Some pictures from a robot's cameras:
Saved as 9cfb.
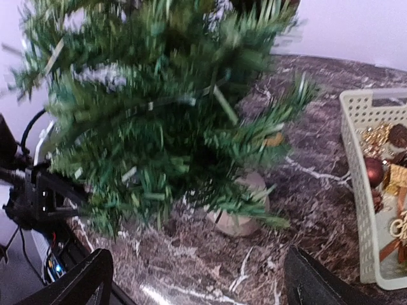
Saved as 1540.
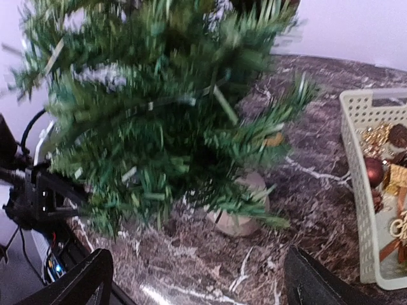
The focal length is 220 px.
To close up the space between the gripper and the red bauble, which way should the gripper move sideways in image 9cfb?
right
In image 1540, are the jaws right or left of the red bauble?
left
